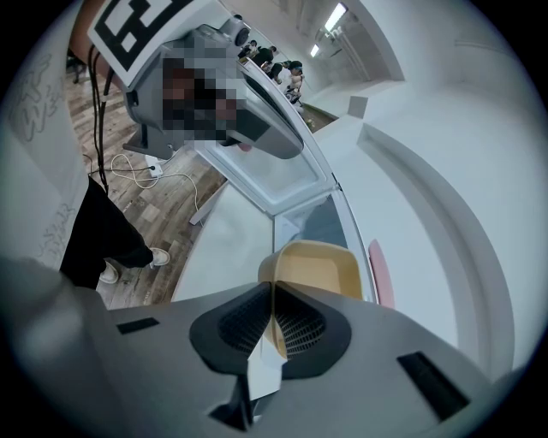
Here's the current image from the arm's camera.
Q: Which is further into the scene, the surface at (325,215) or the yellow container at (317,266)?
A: the surface at (325,215)
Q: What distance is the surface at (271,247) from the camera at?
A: 412 mm
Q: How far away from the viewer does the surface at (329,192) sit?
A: 346 mm
